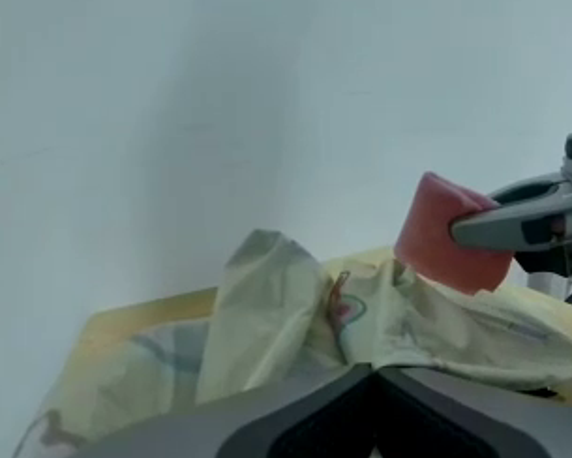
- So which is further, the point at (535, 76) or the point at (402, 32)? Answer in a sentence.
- In terms of distance to the camera, between the point at (535, 76) and the point at (402, 32) the larger belongs to the point at (535, 76).
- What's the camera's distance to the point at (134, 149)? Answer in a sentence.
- The point at (134, 149) lies at roughly 403 mm from the camera.
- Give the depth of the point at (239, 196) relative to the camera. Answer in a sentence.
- Along the camera's viewing axis, the point at (239, 196) is 460 mm out.
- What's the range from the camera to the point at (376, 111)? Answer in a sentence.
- Seen from the camera, the point at (376, 111) lies at a depth of 484 mm.
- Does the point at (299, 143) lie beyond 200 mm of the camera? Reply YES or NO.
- YES
